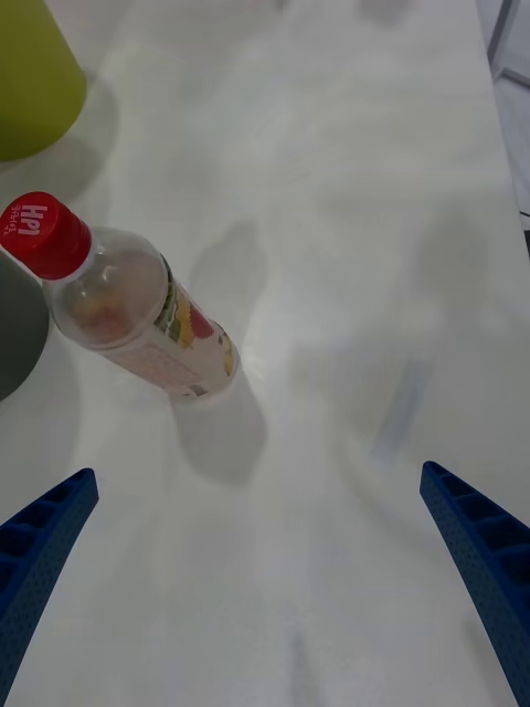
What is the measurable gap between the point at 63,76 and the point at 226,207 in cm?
24.4

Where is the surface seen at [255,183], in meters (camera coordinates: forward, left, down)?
(0.415, 0.008, -0.165)

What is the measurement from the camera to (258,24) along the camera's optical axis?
475 millimetres

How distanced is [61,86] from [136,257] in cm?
37.6

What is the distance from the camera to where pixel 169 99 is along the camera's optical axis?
18.57 inches

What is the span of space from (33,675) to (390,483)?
0.997 ft

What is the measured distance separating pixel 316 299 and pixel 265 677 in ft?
0.915

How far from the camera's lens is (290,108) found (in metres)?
0.432

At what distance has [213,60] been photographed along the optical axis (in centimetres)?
47.5

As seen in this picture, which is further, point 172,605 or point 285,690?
point 172,605

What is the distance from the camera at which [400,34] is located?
43.1 cm

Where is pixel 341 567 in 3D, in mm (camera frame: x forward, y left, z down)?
(301, -55, 148)

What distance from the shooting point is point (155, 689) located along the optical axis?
30.3 centimetres

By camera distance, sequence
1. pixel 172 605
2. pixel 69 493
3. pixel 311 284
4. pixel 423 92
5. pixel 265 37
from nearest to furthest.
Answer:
pixel 69 493, pixel 172 605, pixel 311 284, pixel 423 92, pixel 265 37

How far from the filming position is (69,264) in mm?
188

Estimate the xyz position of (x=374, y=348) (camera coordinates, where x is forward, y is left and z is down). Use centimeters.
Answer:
(34.3, -8.8, -0.6)

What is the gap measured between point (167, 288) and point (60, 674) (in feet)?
0.998

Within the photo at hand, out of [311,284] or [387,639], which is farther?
[311,284]

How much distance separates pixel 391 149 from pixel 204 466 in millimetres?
325

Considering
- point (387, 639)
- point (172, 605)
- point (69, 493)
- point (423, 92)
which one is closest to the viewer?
point (69, 493)

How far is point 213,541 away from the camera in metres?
0.325

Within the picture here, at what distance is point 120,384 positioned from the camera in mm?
382

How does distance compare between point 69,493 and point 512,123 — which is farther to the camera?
point 512,123
